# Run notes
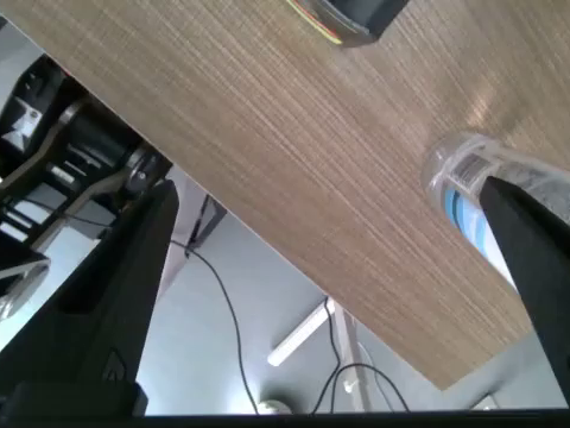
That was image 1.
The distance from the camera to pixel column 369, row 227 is 28 cm.
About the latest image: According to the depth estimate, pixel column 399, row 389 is 130 cm from the camera.
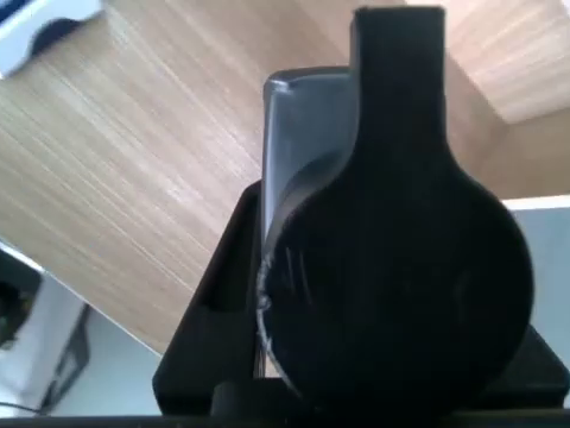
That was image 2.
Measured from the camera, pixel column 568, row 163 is 38 cm away.
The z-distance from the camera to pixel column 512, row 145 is 47 cm.
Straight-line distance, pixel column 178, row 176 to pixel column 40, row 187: 11 cm.
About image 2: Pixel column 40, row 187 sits 34 cm from the camera.
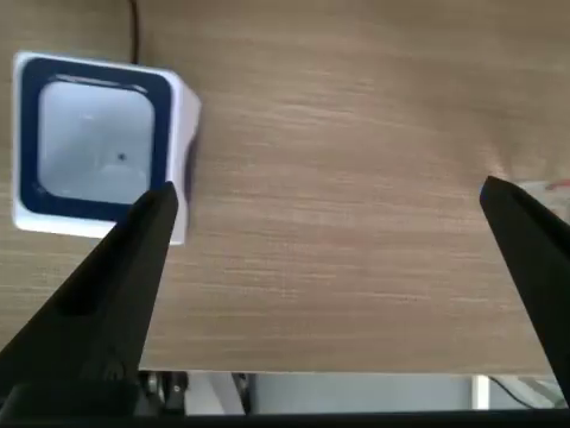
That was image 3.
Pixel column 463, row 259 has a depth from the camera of 31 cm.
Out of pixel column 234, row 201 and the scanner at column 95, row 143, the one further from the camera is pixel column 234, row 201.
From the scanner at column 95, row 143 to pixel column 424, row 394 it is 112 cm.
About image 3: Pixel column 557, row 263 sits 9 cm from the camera.
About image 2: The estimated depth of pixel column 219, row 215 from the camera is 38 cm.
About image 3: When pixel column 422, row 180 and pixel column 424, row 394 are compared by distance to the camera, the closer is pixel column 422, row 180.
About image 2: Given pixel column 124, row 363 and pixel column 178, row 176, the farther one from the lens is pixel column 124, row 363.
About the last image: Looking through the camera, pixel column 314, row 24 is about 29 cm away.
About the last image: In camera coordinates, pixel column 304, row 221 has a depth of 30 cm.
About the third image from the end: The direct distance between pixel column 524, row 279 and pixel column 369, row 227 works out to 18 cm.
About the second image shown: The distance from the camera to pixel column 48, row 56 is 34 cm.
